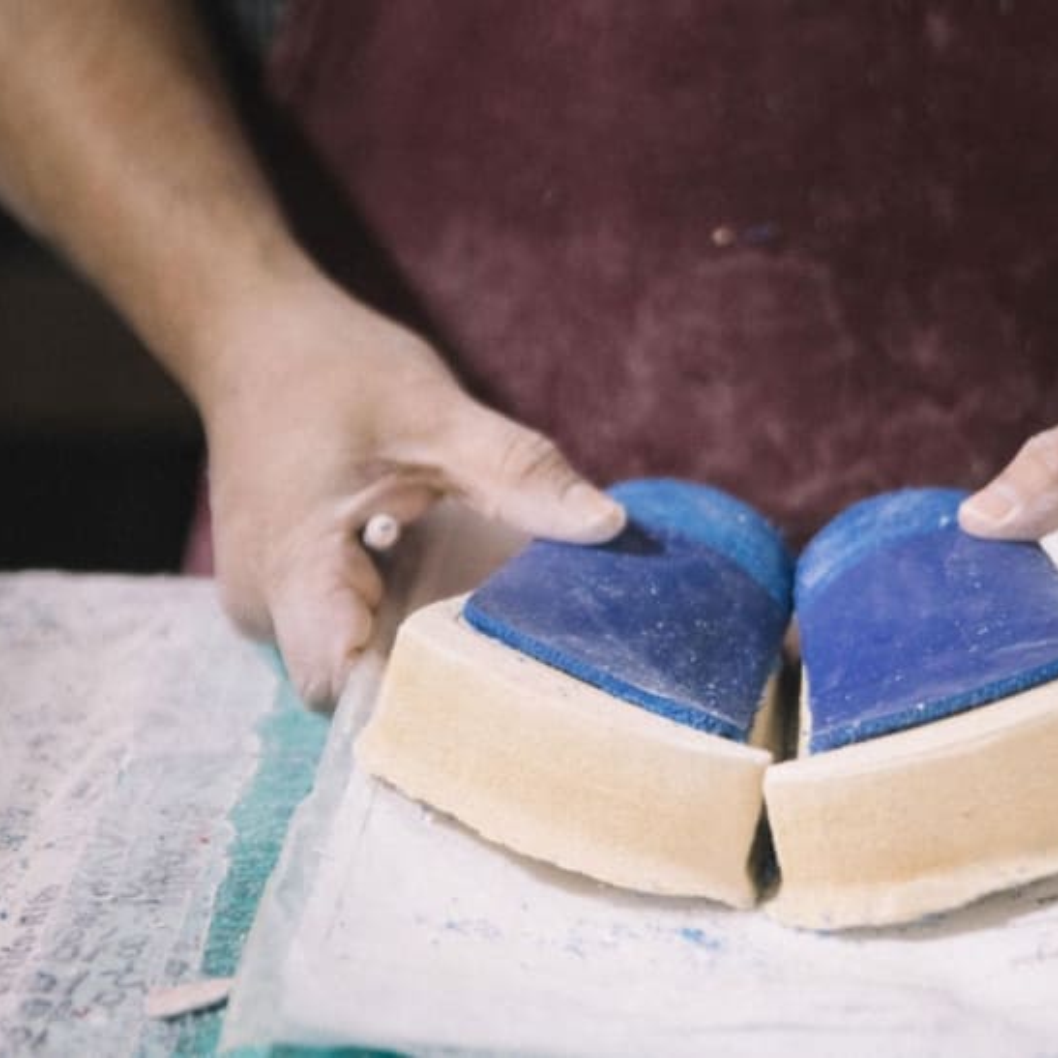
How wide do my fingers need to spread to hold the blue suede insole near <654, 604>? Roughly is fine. The width of the blue suede insole near <654, 604> is 8 cm.
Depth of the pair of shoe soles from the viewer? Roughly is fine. The scene depth at the pair of shoe soles is 51 cm.
